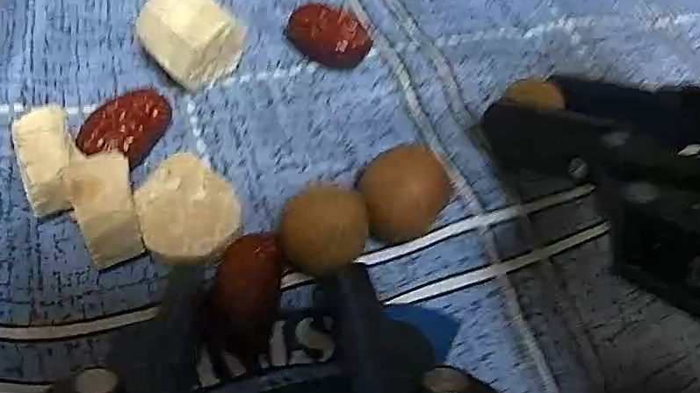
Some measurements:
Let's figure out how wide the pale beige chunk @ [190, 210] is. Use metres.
0.024m
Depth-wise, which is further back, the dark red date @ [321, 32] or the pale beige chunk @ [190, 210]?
the dark red date
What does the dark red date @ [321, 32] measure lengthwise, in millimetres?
28mm
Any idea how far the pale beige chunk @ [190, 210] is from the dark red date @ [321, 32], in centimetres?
7.8cm
